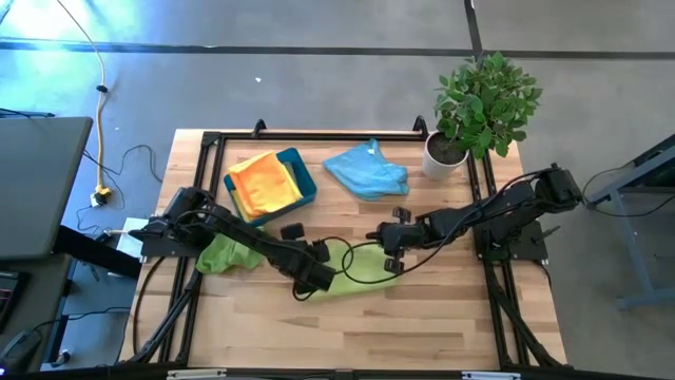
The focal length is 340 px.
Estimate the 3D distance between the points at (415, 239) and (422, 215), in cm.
5.9
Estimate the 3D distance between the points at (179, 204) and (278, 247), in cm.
21.9
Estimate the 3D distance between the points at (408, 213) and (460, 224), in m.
0.215
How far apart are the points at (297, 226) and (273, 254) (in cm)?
19.9
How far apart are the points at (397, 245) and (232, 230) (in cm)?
36.5
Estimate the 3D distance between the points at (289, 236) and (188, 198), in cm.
30.1
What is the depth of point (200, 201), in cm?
70.0
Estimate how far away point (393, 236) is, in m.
0.787
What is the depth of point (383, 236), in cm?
86.3
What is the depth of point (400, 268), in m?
0.887
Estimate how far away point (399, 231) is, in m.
0.775
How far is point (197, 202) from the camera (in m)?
0.693
